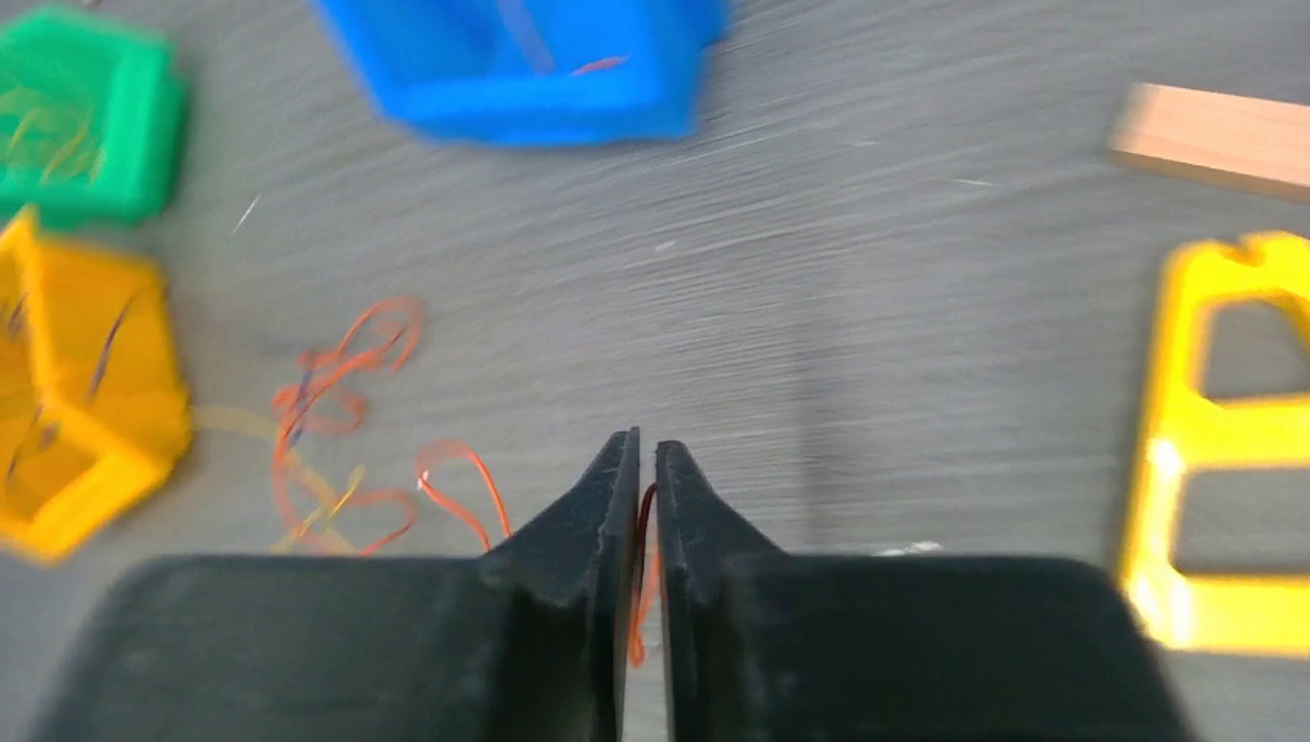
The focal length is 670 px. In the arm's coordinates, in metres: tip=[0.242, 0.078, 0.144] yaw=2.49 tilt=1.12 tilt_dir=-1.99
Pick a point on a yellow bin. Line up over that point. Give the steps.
Yellow bin: at (93, 393)
Going straight down, the gripper lands at: (793, 470)
Gap right in the picture ≈ -0.387 m
Gap up in the picture ≈ 0.047 m
Picture right, in the arm's axes = (cos(yaw), sin(yaw)) = (cos(2.49), sin(2.49)) = (-0.795, 0.606)
Picture up, in the arm's axes = (-sin(yaw), cos(yaw)) = (-0.606, -0.795)
Move = gap right * picture right + gap up * picture up = -0.387 * (-0.795, 0.606) + 0.047 * (-0.606, -0.795) = (0.279, -0.272) m
Target = tip + move = (0.242, 0.078) + (0.279, -0.272) = (0.521, -0.194) m
Length of the move = sqrt(0.279^2 + (-0.272)^2) = 0.390 m
Lined up before the move (within 0.02 m)? 0.390 >= 0.02, so no
